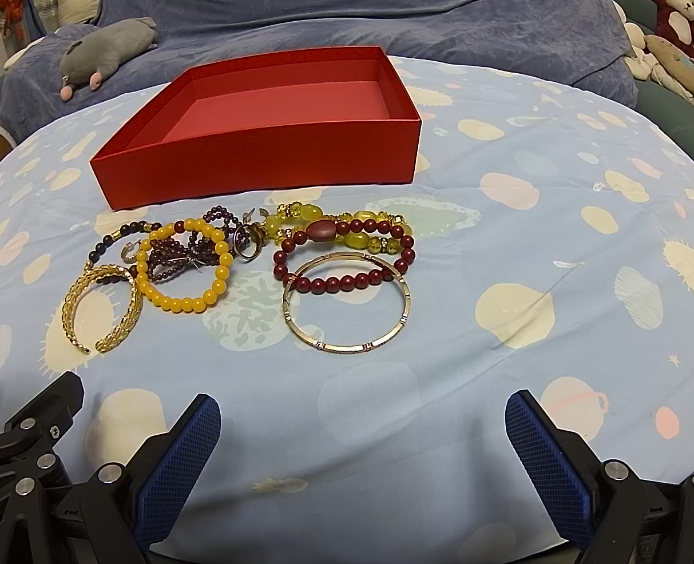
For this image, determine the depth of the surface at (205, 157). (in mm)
215
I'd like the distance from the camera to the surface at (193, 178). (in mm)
227
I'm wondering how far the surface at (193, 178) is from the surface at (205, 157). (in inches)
0.8
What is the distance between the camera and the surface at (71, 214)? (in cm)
24.9
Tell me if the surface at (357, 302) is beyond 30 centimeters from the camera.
No
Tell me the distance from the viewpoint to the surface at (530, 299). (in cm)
17.4
